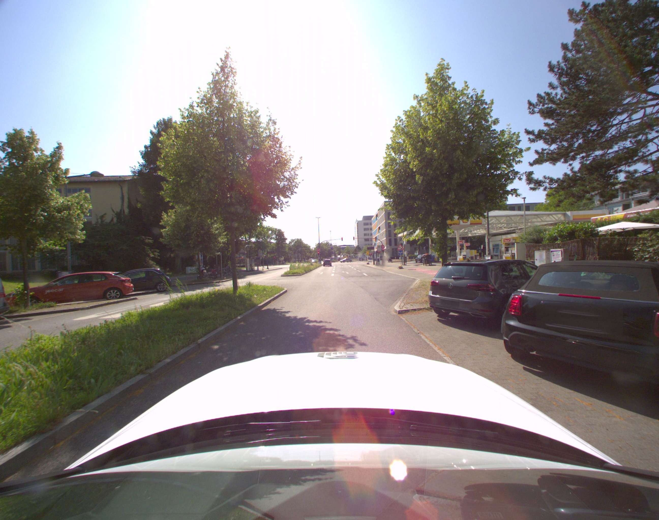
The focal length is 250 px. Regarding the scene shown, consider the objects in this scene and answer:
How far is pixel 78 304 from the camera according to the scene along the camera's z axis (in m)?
10.1

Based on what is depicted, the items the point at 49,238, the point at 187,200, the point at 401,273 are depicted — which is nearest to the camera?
the point at 187,200

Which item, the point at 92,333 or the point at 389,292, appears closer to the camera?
the point at 92,333

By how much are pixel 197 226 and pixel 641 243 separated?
26.8m

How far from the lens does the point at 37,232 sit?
8.97 metres

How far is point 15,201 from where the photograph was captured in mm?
8472

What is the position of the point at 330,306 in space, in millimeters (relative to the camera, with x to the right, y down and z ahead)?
(-99, 1502, 7766)

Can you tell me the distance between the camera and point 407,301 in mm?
7787

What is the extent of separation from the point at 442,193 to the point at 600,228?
13.3 meters

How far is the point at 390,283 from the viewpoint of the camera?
1493 centimetres

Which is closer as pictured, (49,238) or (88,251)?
(49,238)

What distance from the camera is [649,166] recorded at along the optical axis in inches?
338

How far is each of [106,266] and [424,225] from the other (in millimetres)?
35605

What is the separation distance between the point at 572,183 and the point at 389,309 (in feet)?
34.5

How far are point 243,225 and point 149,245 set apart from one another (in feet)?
98.8

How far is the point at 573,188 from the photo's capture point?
11.4 m

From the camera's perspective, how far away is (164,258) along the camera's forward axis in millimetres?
38410

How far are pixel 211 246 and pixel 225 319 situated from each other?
16.8 m

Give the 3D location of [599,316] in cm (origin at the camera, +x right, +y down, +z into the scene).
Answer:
(297, 64, 275)

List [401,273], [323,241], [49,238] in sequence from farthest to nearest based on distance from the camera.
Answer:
[323,241], [401,273], [49,238]

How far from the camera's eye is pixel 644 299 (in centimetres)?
262

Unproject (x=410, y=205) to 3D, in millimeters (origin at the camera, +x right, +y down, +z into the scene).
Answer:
(2986, -2031, 9623)

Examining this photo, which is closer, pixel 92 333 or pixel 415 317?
pixel 92 333
